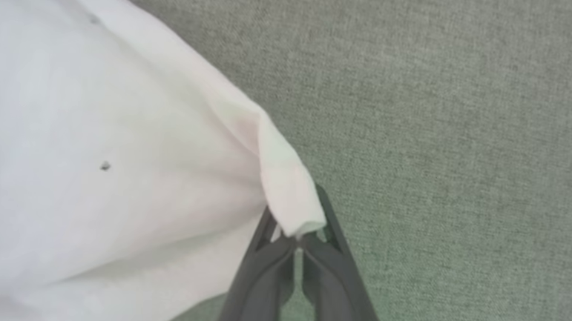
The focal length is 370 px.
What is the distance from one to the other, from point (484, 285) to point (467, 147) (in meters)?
0.05

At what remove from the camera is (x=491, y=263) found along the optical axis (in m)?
0.14

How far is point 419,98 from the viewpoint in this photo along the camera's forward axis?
140mm

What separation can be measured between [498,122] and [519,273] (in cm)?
5.8

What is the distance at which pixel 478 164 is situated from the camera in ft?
0.45

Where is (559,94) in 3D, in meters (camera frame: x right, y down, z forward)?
(0.110, -0.027, 0.143)

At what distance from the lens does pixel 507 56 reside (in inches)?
5.64

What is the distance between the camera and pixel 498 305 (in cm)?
13.4

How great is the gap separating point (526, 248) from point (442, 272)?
3.5 centimetres

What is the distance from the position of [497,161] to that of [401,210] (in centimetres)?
4.3

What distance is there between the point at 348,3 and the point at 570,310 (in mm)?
147

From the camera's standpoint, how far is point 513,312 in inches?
5.28

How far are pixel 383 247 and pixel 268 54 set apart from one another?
8.4cm

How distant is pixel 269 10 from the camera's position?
14.1 centimetres

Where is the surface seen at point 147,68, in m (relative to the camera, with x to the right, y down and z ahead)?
(-0.045, -0.030, 0.120)

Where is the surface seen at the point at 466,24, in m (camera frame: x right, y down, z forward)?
(0.072, -0.055, 0.144)

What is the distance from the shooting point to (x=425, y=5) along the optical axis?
0.473 ft

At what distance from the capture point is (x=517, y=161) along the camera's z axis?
5.48 inches
